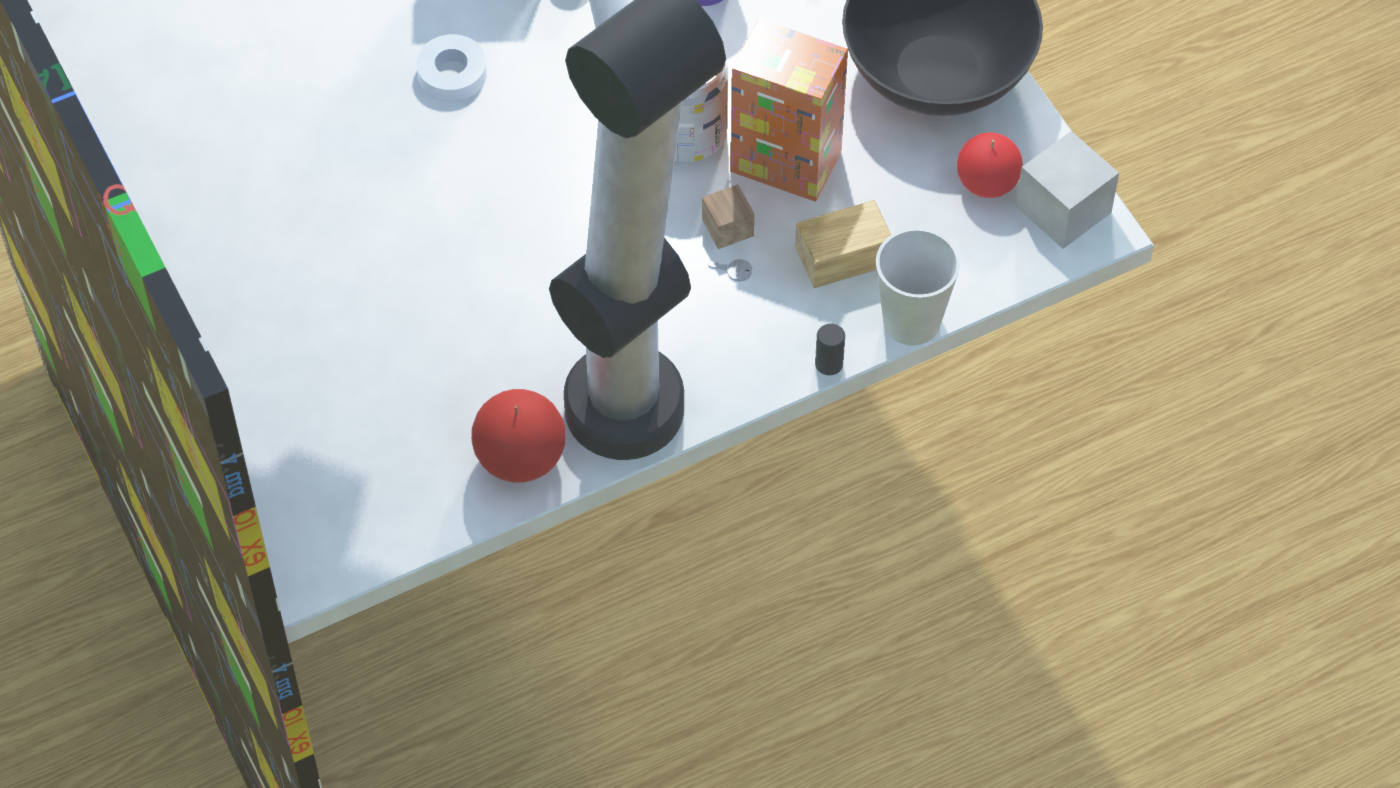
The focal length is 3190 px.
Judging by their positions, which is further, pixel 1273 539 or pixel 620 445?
pixel 1273 539

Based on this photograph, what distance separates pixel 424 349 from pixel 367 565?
0.229 m

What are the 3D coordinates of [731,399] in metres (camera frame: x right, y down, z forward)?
(0.029, 0.005, 2.890)

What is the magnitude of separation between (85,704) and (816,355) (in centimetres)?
120.4

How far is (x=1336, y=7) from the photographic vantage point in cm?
423.0

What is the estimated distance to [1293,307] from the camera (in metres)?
3.976

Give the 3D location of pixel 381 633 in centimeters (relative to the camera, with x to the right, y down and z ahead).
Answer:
(-37.3, 28.1, 373.2)

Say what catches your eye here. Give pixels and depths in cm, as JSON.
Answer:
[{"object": "block", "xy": [841, 243], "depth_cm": 293.0}, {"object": "key", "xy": [735, 269], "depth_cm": 296.2}]

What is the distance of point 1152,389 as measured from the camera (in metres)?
3.912

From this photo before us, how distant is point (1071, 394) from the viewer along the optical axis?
3908 mm

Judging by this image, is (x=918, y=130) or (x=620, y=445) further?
(x=918, y=130)

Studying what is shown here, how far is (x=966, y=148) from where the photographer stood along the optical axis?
2.981 metres

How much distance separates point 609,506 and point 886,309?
3.282ft

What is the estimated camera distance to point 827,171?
9.862 ft

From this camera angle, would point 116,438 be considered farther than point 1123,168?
No

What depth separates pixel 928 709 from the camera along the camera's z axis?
12.075ft

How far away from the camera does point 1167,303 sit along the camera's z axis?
3.979 m

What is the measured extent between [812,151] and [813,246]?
0.089 m
